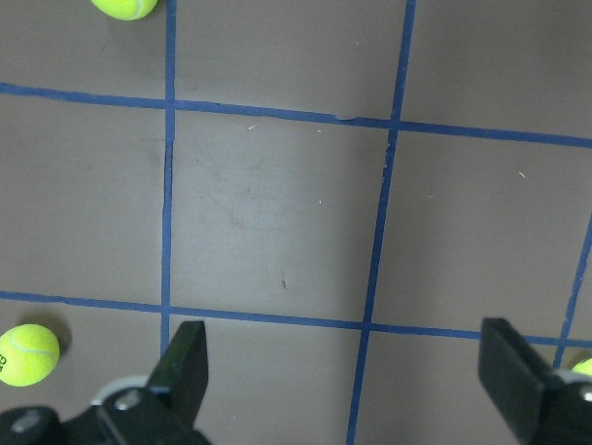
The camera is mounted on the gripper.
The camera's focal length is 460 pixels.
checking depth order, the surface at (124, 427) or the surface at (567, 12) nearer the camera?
The surface at (124, 427)
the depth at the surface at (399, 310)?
0.537 metres
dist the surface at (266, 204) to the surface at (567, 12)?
0.369 metres
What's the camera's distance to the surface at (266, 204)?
0.509 metres
